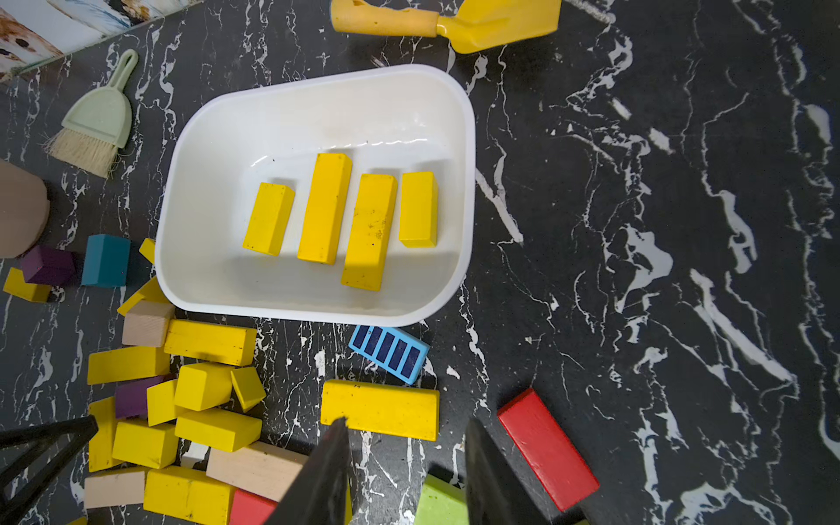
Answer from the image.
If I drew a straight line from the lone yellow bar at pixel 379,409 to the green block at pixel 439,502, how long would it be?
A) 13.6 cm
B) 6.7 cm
B)
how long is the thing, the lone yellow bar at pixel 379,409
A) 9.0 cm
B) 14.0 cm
A)
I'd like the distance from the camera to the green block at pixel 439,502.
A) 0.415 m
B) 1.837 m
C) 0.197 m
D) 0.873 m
C)
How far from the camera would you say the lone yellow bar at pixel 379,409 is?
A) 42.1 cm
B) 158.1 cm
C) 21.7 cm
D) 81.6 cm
C)
